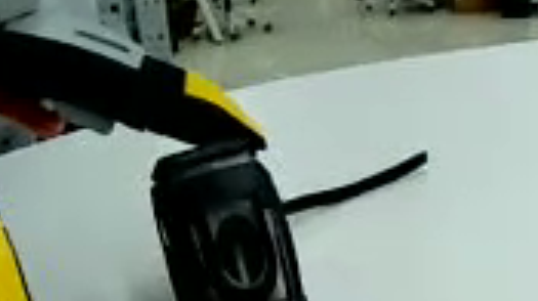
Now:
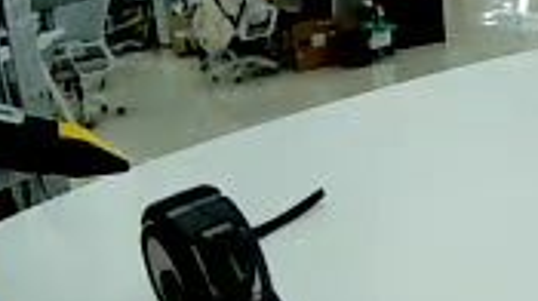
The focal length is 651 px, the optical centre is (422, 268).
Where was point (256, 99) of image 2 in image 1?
[407, 34]
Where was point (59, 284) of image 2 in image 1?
[93, 223]
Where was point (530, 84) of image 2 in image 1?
out of view
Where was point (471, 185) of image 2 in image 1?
out of view
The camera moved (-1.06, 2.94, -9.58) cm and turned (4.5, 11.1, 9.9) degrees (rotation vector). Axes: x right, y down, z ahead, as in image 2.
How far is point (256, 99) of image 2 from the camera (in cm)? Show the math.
Same point in image 1: (407, 34)
Lens distortion: too large to triangulate
Estimated depth ~ 406.1 cm
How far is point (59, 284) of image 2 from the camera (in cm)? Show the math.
Same point in image 1: (93, 223)
Lens distortion: too large to triangulate
Estimated depth ~ 42.1 cm
